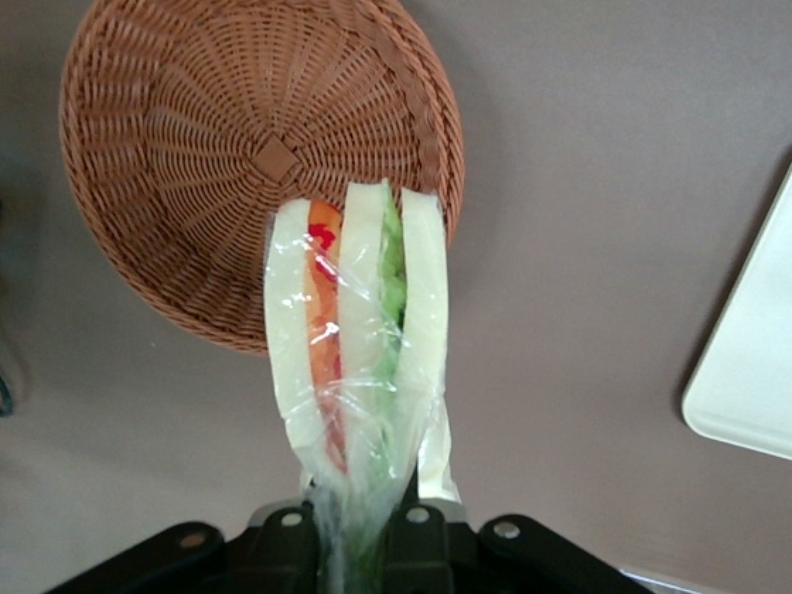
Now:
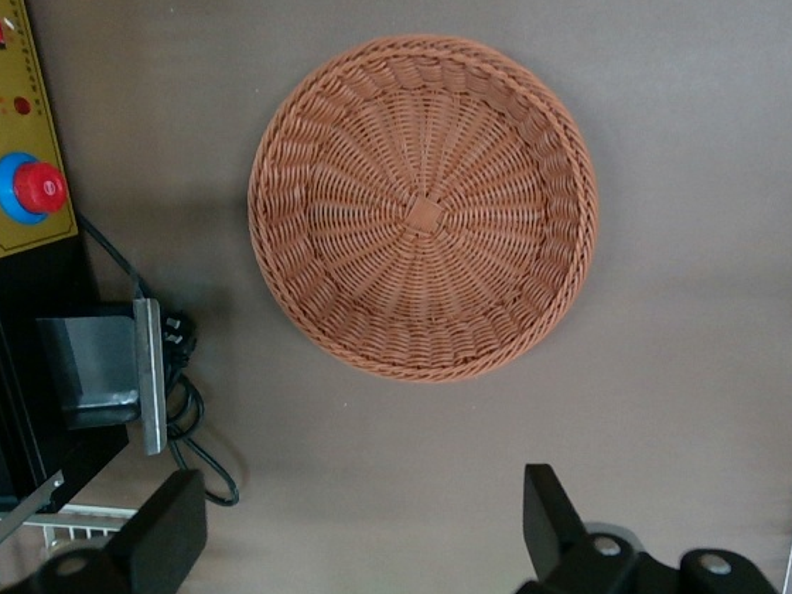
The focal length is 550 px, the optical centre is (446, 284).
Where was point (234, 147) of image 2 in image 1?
[79, 12]
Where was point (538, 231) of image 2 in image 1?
hidden
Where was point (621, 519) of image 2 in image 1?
hidden
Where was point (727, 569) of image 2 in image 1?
on the gripper
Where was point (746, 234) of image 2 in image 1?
[630, 293]
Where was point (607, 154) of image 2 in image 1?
[502, 156]
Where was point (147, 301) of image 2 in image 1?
out of view
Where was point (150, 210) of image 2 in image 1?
out of view
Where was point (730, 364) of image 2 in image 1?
[576, 426]
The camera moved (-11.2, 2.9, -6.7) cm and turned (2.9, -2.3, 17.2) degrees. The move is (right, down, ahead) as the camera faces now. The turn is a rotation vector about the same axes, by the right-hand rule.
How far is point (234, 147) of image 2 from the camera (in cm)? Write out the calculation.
Same point in image 1: (79, 12)
Lens distortion: small
Corrected for the turn = (79, 12) rotated by (-2.9, 2.3, -17.2) degrees = (60, 163)
Shift in x = 60 − 234 = -174 px
Pixels from centre = 60 − 446 = -386 px
Depth = (focal length × move right − pixels from centre × move ahead) / shift = (550 × (-11.2) − (-386) × (-6.7)) / (-174) = (-6160 − 2586.2) / (-174) = -8746.2 / (-174) = 50.3 cm
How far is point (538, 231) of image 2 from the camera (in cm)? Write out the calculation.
Same point in image 1: hidden, so can't triangulate
Depth ≈ 49.3 cm
